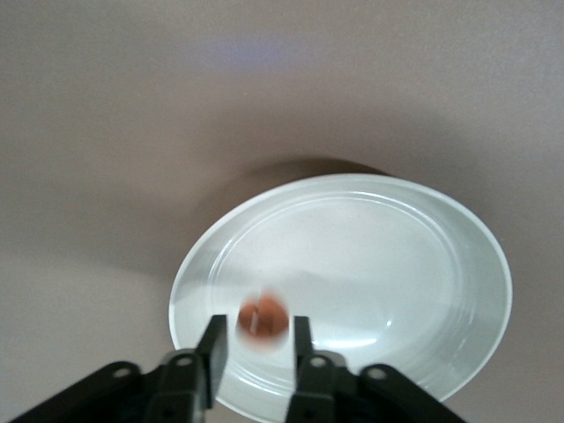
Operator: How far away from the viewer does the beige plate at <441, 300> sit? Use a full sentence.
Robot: The distance from the camera to the beige plate at <441, 300> is 21.3 centimetres.
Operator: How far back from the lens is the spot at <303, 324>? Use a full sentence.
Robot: Measured from the camera, the spot at <303, 324> is 14.7 centimetres away.
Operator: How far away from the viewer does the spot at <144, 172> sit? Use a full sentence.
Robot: The spot at <144, 172> has a depth from the camera of 18.3 centimetres.
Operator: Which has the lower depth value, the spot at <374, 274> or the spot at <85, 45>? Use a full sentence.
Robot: Measured from the camera, the closer of the spot at <374, 274> and the spot at <85, 45> is the spot at <85, 45>.
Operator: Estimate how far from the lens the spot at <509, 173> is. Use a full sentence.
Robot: The spot at <509, 173> sits 18.4 centimetres from the camera.
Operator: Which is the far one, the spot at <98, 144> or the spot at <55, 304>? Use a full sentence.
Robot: From the camera's viewpoint, the farther of the spot at <98, 144> and the spot at <55, 304> is the spot at <55, 304>.
